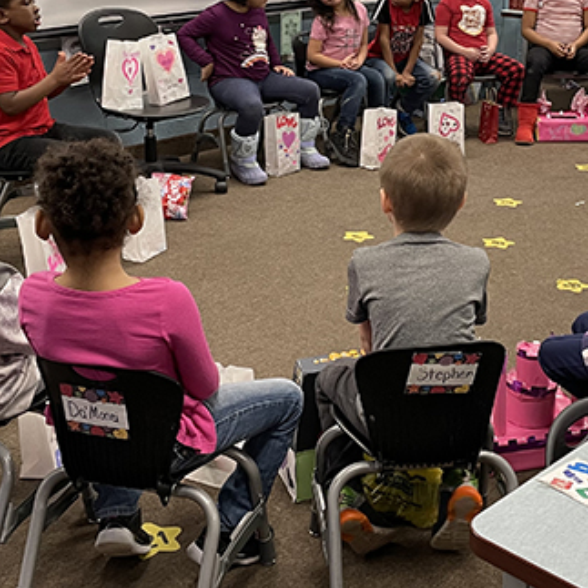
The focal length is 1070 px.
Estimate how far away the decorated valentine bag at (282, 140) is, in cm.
519.9
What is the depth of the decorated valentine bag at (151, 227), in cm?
404.3
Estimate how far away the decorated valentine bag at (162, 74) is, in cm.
474.2
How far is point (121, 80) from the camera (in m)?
4.578
